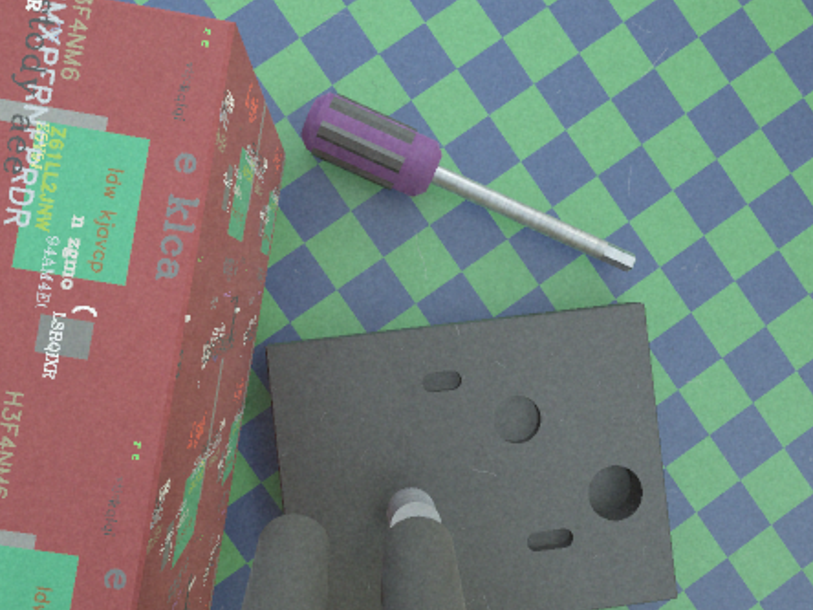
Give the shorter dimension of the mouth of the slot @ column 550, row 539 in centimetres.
0.6

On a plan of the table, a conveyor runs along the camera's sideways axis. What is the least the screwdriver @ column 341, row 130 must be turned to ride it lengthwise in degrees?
24

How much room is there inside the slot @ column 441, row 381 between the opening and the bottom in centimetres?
0.4

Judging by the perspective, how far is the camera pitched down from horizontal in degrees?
85

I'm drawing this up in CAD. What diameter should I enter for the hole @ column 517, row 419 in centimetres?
1.5

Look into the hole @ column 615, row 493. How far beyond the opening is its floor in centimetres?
1.0

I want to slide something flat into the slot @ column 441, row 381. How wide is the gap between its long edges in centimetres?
0.6

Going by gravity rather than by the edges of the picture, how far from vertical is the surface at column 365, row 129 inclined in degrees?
83

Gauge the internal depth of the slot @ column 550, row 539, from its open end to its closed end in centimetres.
0.4

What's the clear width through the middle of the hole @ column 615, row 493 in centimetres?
1.7

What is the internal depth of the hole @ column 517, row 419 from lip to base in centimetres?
0.4

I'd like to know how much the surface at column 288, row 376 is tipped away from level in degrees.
0

